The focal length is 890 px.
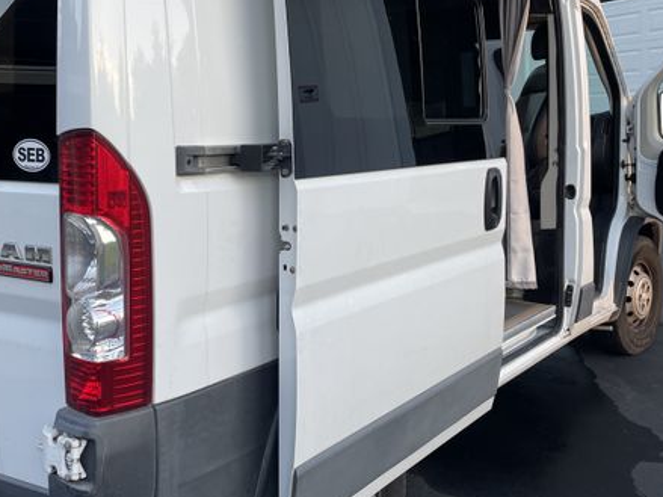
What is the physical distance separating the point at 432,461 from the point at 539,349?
0.71 meters

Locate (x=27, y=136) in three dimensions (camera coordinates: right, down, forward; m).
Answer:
(-0.71, -0.26, 2.07)

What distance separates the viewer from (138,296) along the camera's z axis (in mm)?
1988

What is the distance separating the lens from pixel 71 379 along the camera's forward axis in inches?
78.7

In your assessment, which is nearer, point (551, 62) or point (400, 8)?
point (400, 8)

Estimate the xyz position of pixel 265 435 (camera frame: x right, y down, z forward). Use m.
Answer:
(-0.17, 0.49, 2.36)

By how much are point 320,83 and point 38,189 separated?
789 millimetres

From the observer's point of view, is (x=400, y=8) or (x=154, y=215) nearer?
(x=154, y=215)

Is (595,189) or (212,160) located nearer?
(212,160)

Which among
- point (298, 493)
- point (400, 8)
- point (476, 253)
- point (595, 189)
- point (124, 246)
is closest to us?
point (124, 246)

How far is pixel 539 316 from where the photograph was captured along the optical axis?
4.35m

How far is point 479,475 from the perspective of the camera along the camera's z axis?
3.98 meters

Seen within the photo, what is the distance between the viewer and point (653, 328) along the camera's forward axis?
5688mm

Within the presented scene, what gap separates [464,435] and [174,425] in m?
2.57

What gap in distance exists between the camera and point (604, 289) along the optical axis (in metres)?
4.89

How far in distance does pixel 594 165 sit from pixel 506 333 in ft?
5.32

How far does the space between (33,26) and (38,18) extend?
0.02m

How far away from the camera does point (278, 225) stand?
233 centimetres

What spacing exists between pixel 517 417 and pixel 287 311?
2.70 meters

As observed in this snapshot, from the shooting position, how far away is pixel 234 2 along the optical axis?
221cm

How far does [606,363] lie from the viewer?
5488 mm

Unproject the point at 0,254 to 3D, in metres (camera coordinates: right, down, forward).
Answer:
(-0.79, 0.01, 2.13)

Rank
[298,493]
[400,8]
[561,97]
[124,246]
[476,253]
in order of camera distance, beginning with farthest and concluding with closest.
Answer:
[561,97] → [476,253] → [400,8] → [298,493] → [124,246]
